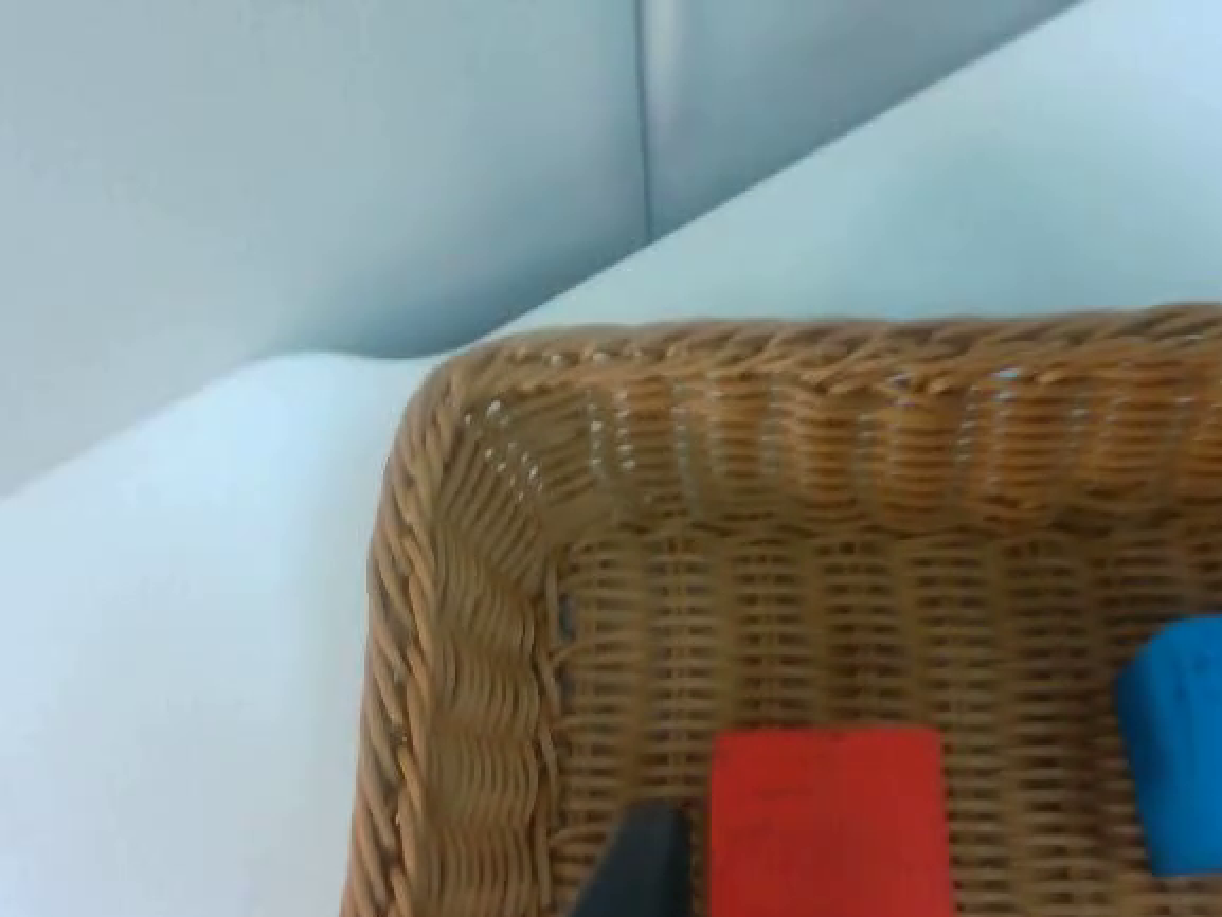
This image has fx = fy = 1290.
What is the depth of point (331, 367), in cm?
37.9
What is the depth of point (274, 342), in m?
0.379
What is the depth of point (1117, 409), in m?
0.317
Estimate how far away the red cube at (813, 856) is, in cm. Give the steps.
Actual size ≈ 4.8 cm
Endpoints: (710, 856), (947, 856)
Apparent size = 947 - 710 = 237 px
Depth = focal length × actual size / apparent size = 1290 × 4.8 / 237 = 26.1 cm
